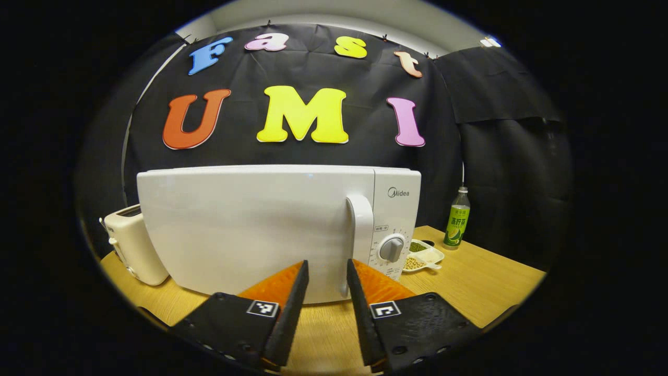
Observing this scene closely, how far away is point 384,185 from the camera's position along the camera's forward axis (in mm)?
179

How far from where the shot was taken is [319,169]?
0.162 m

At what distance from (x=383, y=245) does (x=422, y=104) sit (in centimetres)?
87.0

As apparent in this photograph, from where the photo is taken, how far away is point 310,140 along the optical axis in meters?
0.585

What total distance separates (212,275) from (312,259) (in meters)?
0.141

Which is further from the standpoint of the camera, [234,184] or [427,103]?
[427,103]

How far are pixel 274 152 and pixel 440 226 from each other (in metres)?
0.906

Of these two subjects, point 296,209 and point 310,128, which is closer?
point 296,209

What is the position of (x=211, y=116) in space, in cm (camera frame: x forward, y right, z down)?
(45.0, -46.0, -32.0)

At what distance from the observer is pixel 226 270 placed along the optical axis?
150 mm

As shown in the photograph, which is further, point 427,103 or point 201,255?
point 427,103

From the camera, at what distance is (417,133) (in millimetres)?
667

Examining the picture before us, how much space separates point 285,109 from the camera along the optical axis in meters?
0.550

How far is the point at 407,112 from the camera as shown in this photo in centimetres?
65.0

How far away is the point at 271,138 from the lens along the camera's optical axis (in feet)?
1.785

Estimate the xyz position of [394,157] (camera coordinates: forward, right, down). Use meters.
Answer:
(0.647, 0.259, -0.155)

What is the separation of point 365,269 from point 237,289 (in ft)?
0.569
